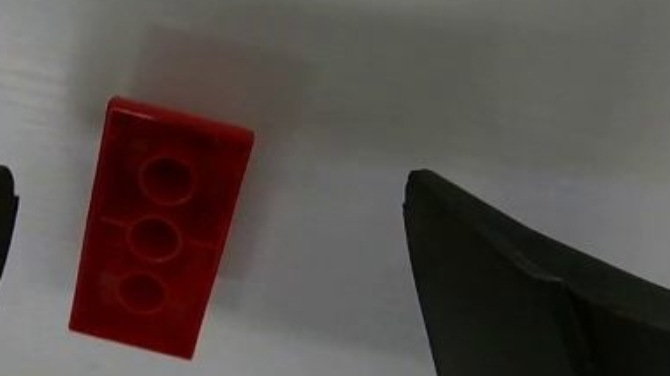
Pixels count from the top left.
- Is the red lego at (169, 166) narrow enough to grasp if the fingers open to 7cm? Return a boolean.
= true
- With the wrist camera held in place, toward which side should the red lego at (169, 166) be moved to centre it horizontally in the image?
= right
